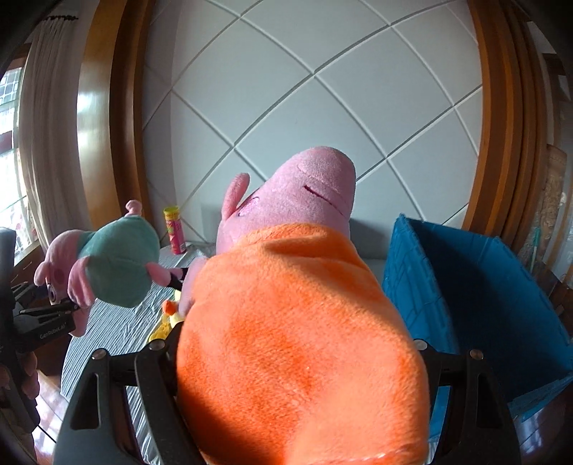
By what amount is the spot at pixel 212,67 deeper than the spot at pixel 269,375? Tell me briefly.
Roughly 0.564 m farther from the camera.

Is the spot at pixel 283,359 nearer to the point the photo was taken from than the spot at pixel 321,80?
Yep.

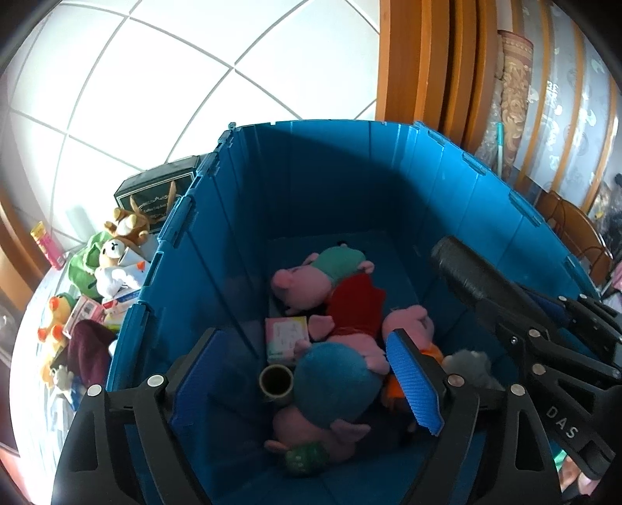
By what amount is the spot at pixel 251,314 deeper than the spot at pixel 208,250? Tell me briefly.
Roughly 0.117 m farther from the camera.

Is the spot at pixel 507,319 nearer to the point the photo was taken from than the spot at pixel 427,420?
Nope.

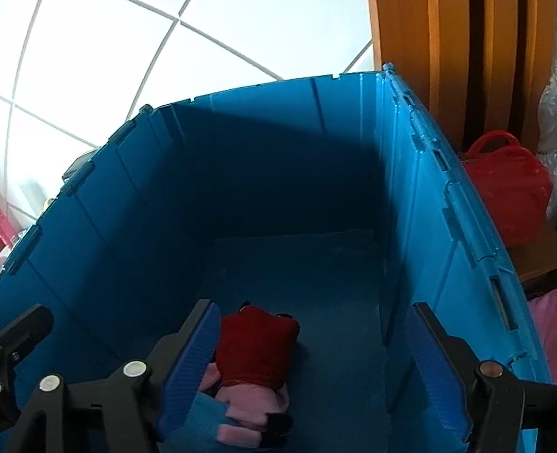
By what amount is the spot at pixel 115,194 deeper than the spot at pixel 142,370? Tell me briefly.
Roughly 0.305 m farther from the camera.

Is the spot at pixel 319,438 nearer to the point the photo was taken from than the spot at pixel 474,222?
Nope.

